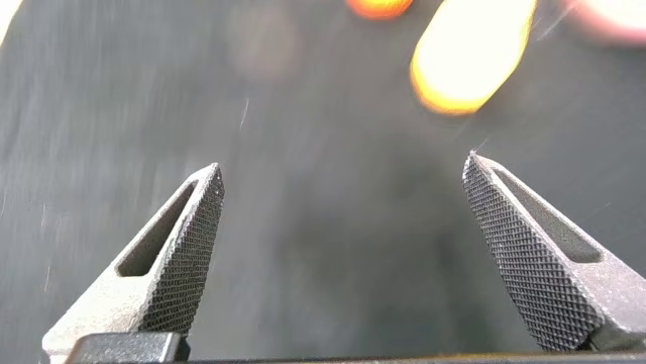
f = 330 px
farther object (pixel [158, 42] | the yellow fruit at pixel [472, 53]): Pixel [158, 42].
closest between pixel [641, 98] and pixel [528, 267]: Pixel [528, 267].
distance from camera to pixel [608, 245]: 21.0 cm.
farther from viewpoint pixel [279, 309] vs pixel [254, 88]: Pixel [254, 88].
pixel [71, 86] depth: 26.8 cm.
